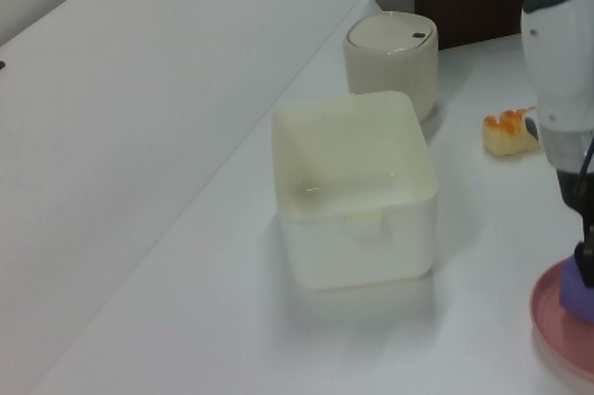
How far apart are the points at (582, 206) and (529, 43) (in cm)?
17.8
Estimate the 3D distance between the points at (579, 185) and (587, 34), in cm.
16.1
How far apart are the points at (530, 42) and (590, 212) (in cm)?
18.6
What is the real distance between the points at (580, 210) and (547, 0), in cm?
21.9
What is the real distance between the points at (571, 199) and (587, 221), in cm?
2.7
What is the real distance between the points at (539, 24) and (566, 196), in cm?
19.1
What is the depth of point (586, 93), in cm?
75.1
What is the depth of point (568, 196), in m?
0.83
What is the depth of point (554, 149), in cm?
80.1
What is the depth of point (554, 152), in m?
0.80
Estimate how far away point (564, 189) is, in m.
0.84
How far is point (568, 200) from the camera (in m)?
0.84
